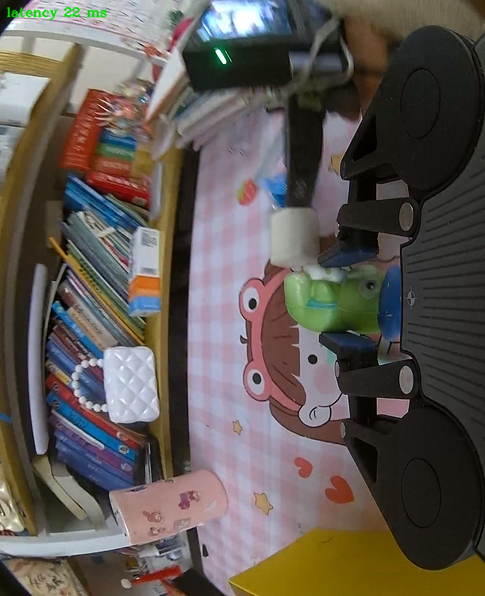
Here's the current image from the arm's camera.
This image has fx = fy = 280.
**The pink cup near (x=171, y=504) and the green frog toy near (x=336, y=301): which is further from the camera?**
the pink cup

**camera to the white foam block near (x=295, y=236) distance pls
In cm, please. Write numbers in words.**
twenty-five centimetres

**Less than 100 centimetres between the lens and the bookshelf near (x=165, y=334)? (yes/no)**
yes

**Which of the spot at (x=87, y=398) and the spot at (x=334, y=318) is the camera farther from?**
the spot at (x=87, y=398)

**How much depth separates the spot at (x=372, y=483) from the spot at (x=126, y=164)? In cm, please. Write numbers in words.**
forty-four centimetres

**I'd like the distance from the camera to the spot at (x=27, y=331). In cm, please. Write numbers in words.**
thirty-five centimetres

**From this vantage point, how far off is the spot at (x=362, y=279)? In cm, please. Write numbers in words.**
thirteen centimetres

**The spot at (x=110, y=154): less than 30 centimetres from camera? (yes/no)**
no

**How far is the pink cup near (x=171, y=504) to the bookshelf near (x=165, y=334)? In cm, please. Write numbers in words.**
twenty-six centimetres

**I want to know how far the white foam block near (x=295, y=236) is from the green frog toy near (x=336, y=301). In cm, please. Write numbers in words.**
twelve centimetres

